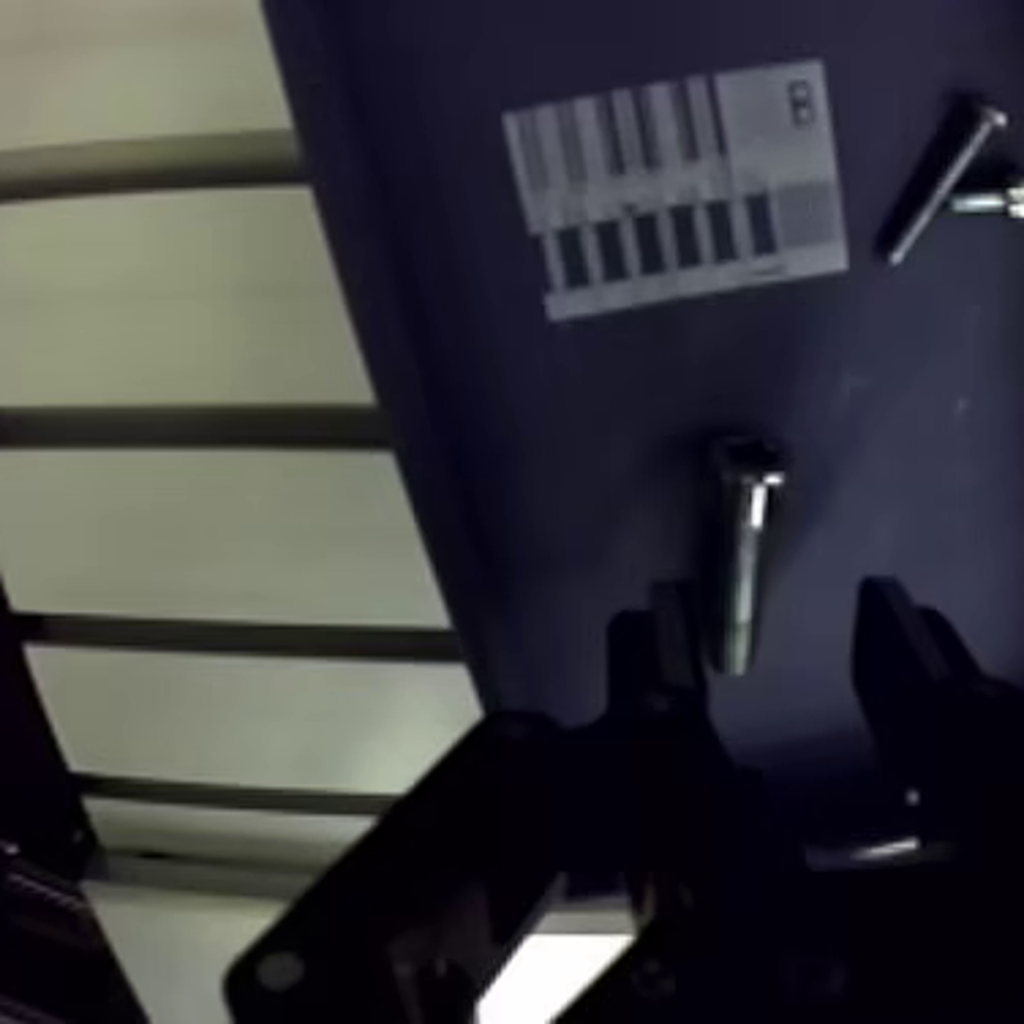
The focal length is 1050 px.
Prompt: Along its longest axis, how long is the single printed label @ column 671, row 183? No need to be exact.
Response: 5 centimeters

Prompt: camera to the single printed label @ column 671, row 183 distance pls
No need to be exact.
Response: 16 centimeters

